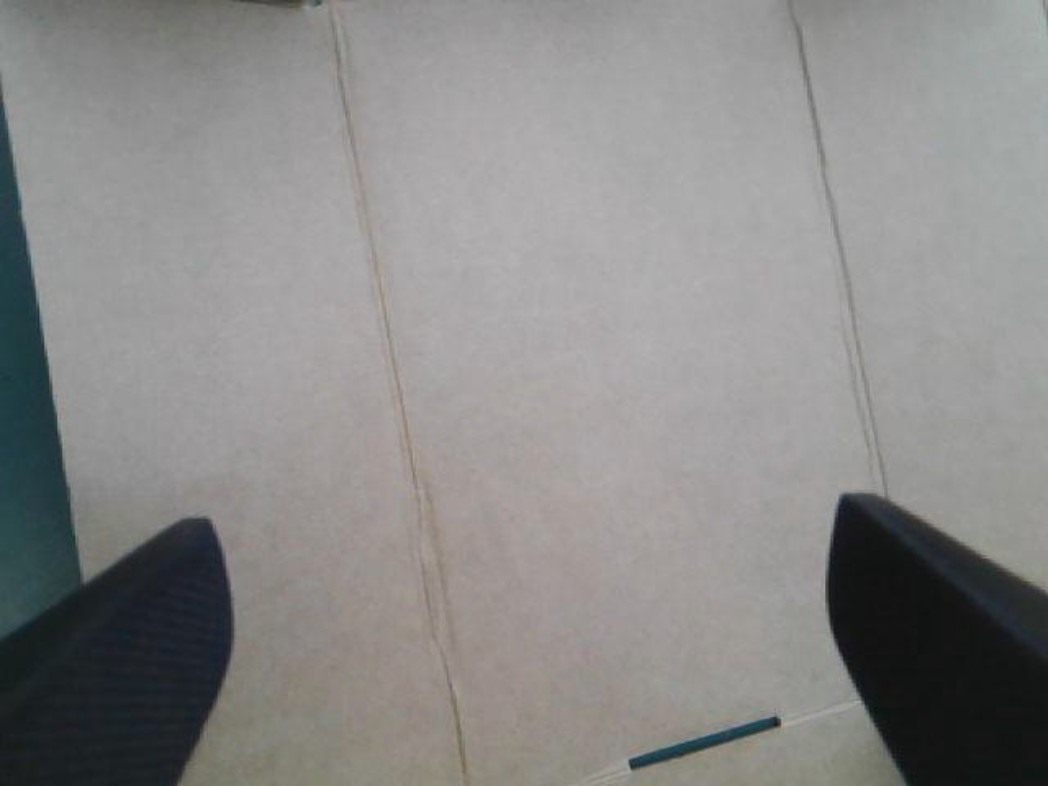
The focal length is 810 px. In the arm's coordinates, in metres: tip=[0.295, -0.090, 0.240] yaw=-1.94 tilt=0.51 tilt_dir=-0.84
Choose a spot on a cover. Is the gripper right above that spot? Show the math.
Cover: at (25, 410)
Where the gripper would land: (406, 485)
Gap right in the image ≈ -0.119 m
Gap up in the image ≈ 0.029 m
Image right, in the arm's axes = (cos(yaw), sin(yaw)) = (cos(-1.94), sin(-1.94)) = (-0.361, -0.933)
Image up, in the arm's axes = (-sin(yaw), cos(yaw)) = (0.933, -0.361)
Move = gap right × image right + gap up × image up = -0.119 × (-0.361, -0.933) + 0.029 × (0.933, -0.361) = (0.070, 0.101) m
New position = tip + move = (0.295, -0.090) + (0.070, 0.101) = (0.365, 0.011) m
Length of the move = √(0.070² + 0.101²) = 0.123 m
Lined up (within 0.02 m)? 0.123 ≥ 0.02, so no
